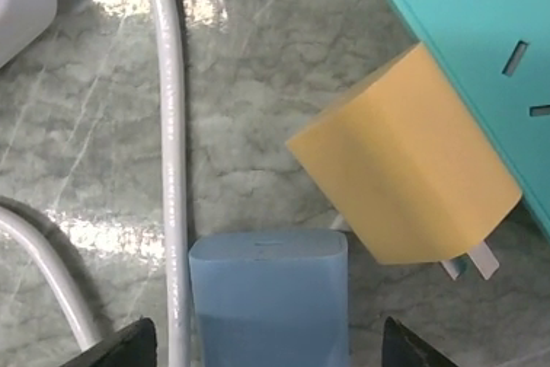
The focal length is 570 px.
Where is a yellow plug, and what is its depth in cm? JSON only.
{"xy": [402, 159], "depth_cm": 12.0}
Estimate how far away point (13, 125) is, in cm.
16.5
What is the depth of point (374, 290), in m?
0.175
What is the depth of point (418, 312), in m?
0.177
